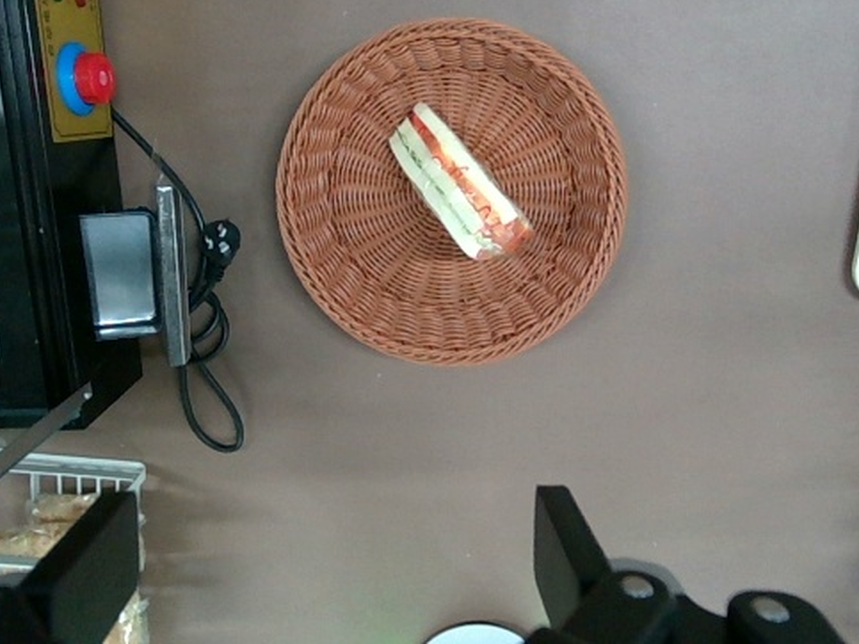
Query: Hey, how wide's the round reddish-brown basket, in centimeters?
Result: 29.2 centimetres
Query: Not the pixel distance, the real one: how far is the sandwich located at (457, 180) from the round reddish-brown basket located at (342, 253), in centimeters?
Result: 13.0 centimetres
